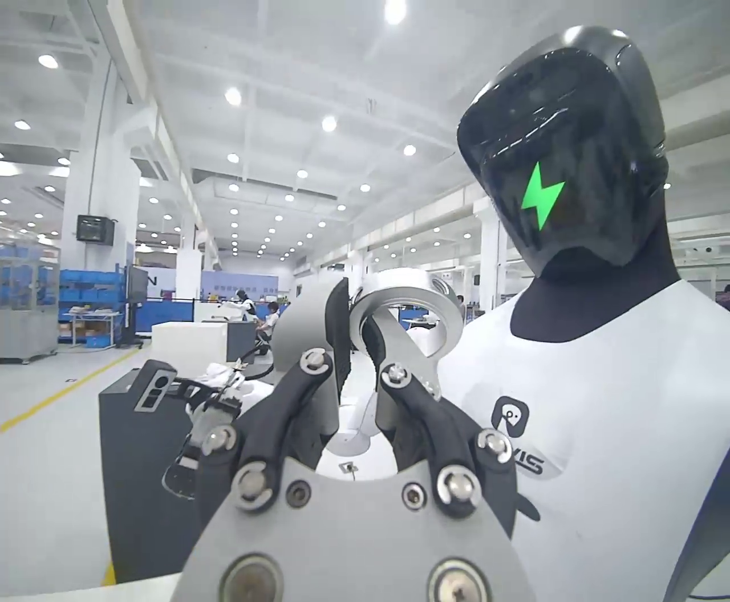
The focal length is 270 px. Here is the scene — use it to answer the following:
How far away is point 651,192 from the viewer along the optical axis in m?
0.213

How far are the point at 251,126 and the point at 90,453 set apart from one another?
5.889 m

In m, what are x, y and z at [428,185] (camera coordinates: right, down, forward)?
(1.884, -3.080, 7.002)

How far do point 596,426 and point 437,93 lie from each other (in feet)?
18.648

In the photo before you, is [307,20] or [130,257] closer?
[307,20]

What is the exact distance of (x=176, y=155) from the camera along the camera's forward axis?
6.047 metres

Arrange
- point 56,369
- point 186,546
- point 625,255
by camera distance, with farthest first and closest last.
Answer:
1. point 56,369
2. point 186,546
3. point 625,255

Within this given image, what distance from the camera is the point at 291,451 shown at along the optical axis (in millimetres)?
73

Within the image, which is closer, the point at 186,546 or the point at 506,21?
the point at 186,546

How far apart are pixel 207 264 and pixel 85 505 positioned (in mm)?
6838

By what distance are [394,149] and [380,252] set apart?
3255mm

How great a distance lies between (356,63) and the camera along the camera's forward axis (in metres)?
4.004

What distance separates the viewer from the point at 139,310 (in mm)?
5867

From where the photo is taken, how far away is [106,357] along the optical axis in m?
4.649

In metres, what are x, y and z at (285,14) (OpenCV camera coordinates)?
(-0.944, -3.884, 3.382)

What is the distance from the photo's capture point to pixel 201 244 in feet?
24.555

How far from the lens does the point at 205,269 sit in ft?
23.996
